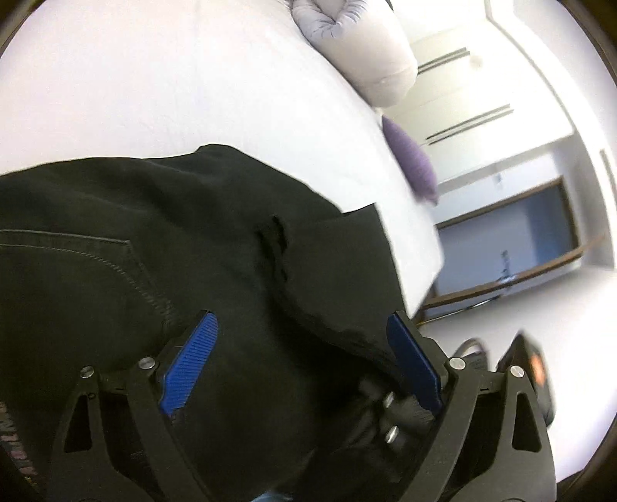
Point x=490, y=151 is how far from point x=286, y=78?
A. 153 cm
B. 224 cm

B

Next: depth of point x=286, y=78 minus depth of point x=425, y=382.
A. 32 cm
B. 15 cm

A

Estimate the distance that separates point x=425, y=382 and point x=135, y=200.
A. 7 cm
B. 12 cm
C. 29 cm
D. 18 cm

D

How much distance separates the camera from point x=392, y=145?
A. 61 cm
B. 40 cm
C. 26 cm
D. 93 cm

D

